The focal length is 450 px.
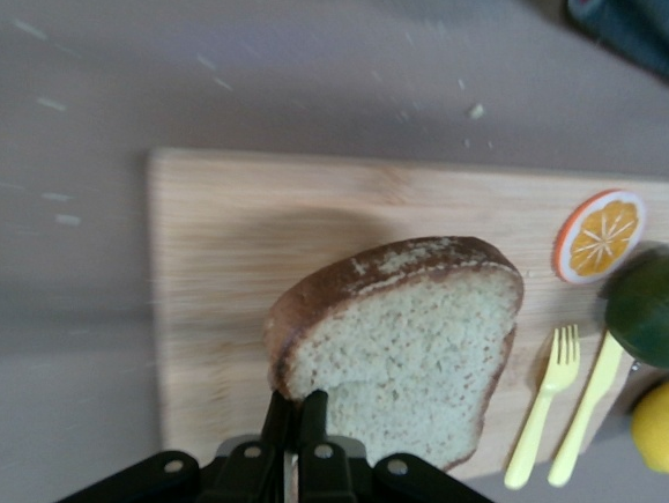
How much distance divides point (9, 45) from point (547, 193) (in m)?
0.236

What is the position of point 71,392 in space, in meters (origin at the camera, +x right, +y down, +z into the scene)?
(-0.128, 0.069, 0.215)

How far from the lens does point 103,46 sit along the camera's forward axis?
0.511 ft

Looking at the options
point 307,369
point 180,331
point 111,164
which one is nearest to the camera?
point 307,369

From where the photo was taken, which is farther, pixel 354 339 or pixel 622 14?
pixel 622 14

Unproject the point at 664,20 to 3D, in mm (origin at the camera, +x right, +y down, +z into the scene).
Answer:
(135, -94, 183)

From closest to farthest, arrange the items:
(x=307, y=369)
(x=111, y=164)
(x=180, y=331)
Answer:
1. (x=307, y=369)
2. (x=111, y=164)
3. (x=180, y=331)

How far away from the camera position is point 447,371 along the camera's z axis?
0.576ft

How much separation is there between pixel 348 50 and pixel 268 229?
0.080 metres

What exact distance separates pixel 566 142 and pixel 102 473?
309 mm

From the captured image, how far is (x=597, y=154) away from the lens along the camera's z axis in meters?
0.245

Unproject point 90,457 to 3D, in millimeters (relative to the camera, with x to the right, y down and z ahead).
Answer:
(-131, 111, 236)

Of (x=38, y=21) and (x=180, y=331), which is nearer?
(x=38, y=21)

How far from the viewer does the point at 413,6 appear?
181 mm

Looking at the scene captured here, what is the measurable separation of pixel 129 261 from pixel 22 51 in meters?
0.086

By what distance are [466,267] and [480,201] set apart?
8.0 cm

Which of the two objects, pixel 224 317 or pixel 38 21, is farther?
pixel 224 317

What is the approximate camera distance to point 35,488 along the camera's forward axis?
0.235 metres

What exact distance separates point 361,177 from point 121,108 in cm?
9.8

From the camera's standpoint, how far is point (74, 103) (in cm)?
16.1

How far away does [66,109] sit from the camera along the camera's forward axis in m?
0.161

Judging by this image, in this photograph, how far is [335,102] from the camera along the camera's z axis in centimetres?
18.9

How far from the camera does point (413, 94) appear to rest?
198 millimetres
